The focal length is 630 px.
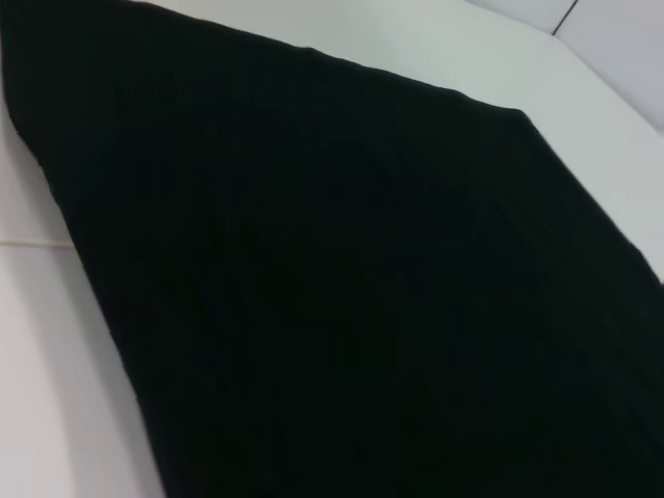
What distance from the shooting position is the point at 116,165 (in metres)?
0.345

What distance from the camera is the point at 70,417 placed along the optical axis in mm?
235

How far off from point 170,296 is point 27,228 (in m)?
0.071

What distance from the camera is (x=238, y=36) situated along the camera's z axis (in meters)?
0.530

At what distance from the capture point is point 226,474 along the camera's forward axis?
0.801 ft

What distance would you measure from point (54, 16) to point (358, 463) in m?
0.354

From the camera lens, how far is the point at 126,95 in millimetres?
396

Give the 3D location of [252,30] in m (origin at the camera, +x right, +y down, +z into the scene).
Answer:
(-0.064, -0.198, 0.565)

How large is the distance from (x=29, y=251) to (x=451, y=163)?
1.174ft

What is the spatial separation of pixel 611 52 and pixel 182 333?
0.972 meters

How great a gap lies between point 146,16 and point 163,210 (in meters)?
0.225

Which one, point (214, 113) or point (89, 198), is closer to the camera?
point (89, 198)

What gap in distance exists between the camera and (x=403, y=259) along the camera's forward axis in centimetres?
40.5

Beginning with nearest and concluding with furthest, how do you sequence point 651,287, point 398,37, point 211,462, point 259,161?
point 211,462
point 259,161
point 651,287
point 398,37

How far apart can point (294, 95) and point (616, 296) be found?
29.8 cm

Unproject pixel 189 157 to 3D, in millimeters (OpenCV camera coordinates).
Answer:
(-81, -58, 379)

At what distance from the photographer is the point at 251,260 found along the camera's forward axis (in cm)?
33.8

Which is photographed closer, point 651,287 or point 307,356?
point 307,356

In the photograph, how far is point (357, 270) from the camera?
0.376m

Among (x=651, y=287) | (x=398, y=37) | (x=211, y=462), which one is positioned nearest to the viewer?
(x=211, y=462)

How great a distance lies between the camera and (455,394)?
1.104 ft

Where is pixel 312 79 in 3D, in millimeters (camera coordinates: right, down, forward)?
(-10, -146, 532)

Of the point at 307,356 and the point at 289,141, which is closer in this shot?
the point at 307,356
